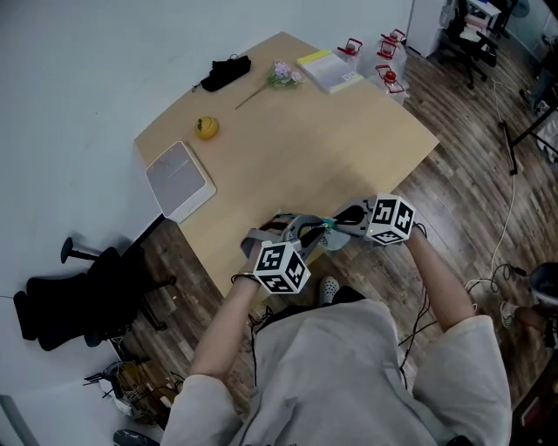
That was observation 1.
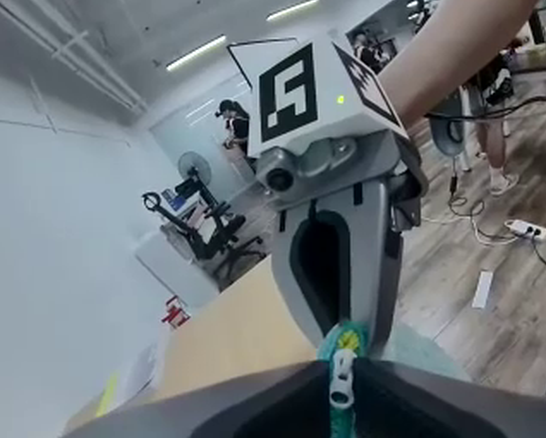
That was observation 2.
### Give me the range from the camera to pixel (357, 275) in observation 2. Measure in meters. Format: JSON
{"estimate_m": 0.128}

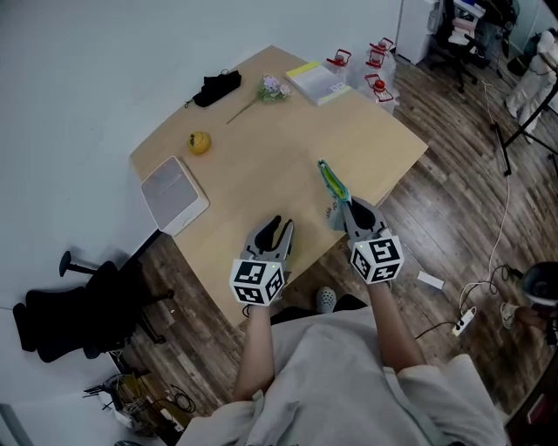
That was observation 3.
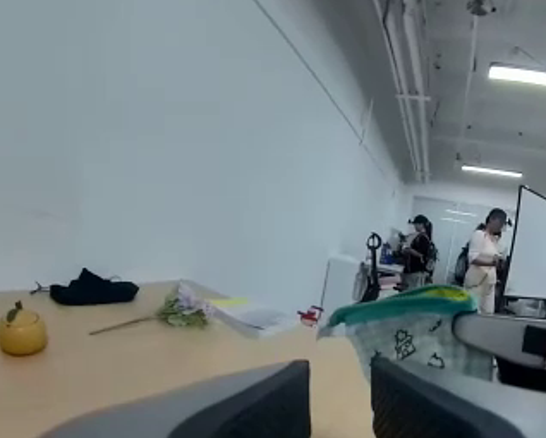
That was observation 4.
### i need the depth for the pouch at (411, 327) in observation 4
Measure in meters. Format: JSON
{"estimate_m": 0.190}

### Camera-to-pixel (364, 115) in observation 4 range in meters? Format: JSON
{"estimate_m": 2.723}

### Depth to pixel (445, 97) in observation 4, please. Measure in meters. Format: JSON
{"estimate_m": 3.532}

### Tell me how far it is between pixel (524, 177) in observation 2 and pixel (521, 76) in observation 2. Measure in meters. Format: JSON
{"estimate_m": 0.741}

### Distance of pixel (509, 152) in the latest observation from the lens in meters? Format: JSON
{"estimate_m": 3.814}

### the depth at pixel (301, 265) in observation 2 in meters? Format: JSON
{"estimate_m": 0.164}

